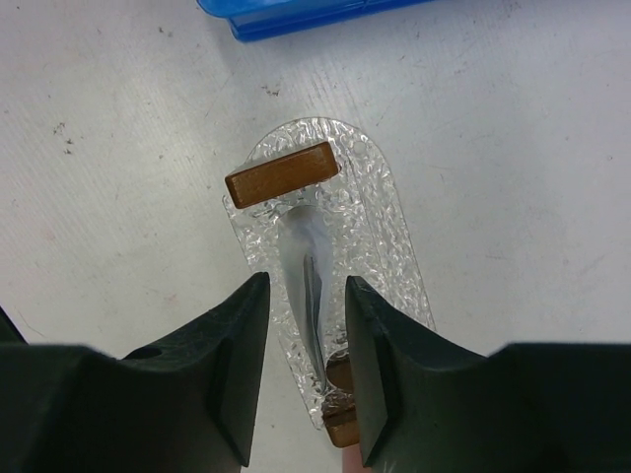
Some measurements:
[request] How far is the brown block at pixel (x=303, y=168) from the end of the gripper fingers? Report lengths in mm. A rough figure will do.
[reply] approximately 77 mm
